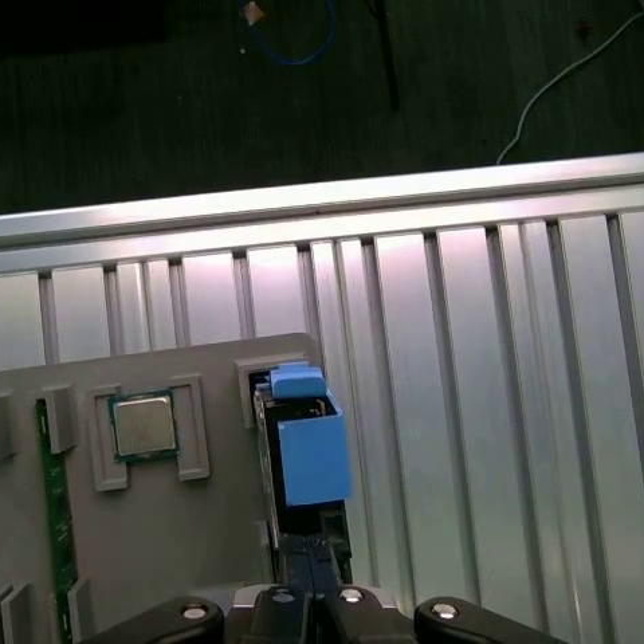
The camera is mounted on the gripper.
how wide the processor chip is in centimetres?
About 3.4 centimeters
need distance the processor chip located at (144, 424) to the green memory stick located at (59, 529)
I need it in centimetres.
About 7.3 centimeters
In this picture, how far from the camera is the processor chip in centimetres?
About 29.7 centimeters
